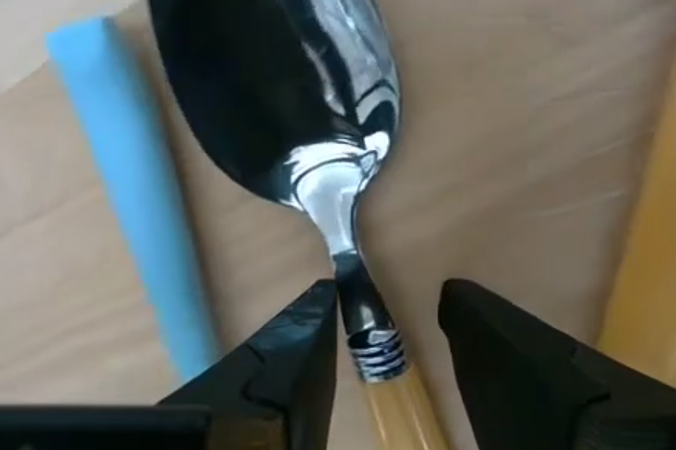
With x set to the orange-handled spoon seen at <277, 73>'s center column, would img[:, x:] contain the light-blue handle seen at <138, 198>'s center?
no
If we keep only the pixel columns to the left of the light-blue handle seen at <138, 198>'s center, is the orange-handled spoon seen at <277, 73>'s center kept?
no
